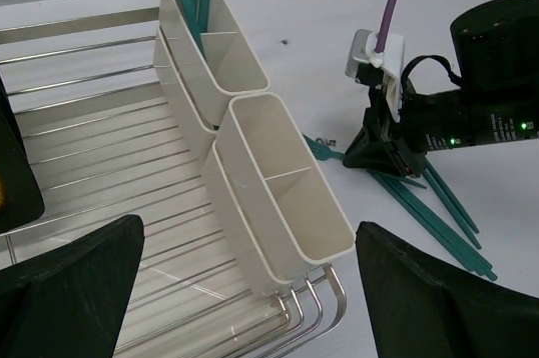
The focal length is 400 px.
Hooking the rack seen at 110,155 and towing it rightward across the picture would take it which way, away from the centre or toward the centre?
toward the centre

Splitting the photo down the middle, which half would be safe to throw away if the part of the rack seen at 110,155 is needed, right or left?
right

